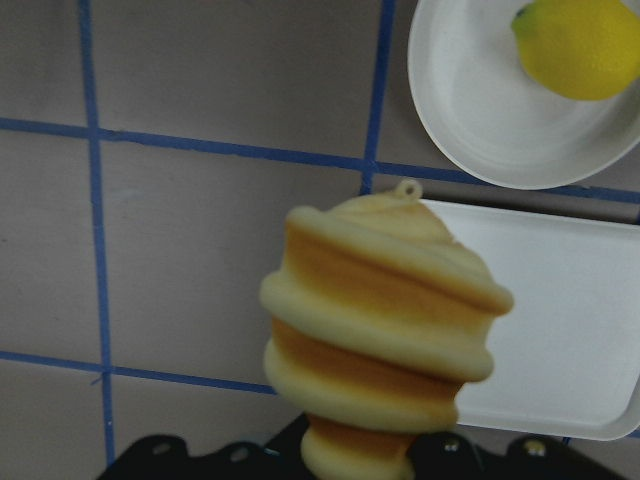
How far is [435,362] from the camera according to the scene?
0.105m

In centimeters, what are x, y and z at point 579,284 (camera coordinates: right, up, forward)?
(23.0, -4.3, 41.8)

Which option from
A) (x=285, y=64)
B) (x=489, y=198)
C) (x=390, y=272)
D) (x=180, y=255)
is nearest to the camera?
(x=390, y=272)

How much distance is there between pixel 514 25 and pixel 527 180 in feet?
0.386

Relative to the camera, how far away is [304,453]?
0.111m

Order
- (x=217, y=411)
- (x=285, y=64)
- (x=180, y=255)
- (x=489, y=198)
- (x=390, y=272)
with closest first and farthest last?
1. (x=390, y=272)
2. (x=285, y=64)
3. (x=489, y=198)
4. (x=180, y=255)
5. (x=217, y=411)

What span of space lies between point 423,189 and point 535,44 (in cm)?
13.8

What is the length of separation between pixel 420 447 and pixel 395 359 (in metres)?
0.027

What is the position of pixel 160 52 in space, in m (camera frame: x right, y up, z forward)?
(-0.134, 0.149, 0.373)

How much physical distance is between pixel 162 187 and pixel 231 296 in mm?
120

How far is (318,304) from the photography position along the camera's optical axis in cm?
10.5

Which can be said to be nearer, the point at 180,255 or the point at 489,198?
the point at 489,198

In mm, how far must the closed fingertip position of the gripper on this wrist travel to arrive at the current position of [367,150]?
268

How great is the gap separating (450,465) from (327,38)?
1.095 feet

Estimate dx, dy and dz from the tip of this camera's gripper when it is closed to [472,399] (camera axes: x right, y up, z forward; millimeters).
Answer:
(136, -104, 305)

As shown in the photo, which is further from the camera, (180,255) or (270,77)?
(180,255)

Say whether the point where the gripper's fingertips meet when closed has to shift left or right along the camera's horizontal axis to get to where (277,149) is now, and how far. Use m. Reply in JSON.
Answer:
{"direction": "left", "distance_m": 0.052}

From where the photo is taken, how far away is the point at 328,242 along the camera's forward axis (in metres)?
0.105

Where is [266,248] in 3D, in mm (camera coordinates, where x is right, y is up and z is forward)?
(-55, -11, 426)

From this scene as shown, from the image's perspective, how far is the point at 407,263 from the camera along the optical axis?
103 millimetres

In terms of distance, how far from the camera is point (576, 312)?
1.403 feet

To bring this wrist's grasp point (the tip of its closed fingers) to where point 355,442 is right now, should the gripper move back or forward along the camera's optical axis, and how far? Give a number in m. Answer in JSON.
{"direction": "back", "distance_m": 0.053}

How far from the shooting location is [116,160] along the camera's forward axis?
1.330 feet

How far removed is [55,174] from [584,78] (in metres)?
0.432

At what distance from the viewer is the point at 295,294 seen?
0.107 metres

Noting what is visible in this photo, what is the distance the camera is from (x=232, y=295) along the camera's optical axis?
1.455 feet

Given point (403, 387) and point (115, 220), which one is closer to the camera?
point (403, 387)
